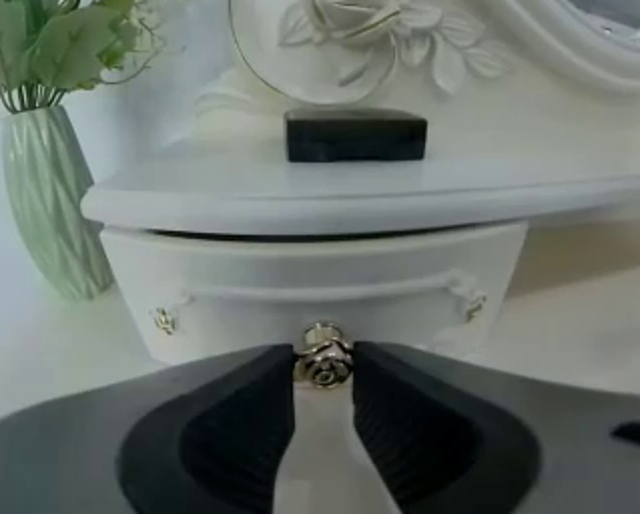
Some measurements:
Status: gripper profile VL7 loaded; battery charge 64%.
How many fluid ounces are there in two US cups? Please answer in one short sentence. There are 16 US fluid ounces in two US cups.
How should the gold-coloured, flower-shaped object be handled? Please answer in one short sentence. It should be gripped securely but gently so that its finish is not scratched.
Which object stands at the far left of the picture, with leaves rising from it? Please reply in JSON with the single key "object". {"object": "green vase"}
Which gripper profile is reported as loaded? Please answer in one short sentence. The loaded gripper profile is VL7.
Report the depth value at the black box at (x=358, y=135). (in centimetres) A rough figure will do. That's 12 centimetres.
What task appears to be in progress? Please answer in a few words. Opening or closing a drawer
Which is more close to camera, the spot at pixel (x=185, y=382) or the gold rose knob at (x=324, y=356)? The nearer one is the spot at pixel (x=185, y=382).
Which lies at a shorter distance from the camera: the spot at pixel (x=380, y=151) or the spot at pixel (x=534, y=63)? It's the spot at pixel (x=380, y=151).
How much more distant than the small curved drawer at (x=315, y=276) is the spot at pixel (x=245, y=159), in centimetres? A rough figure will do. About 3 centimetres.
